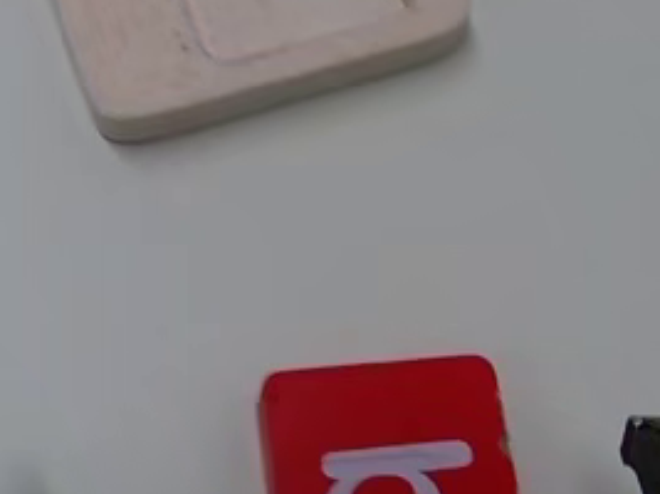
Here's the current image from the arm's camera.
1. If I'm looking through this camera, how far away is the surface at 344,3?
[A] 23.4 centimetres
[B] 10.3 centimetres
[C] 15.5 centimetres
[C]
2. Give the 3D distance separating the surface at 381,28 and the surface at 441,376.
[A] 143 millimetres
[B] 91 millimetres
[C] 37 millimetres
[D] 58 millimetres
[D]
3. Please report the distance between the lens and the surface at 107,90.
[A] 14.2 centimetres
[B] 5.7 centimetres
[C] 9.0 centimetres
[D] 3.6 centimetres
[A]
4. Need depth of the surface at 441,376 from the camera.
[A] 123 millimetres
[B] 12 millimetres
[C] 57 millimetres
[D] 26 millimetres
[A]
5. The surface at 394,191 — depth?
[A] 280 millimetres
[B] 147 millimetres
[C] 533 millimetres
[B]
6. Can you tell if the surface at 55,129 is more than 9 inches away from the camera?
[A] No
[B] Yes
[A]
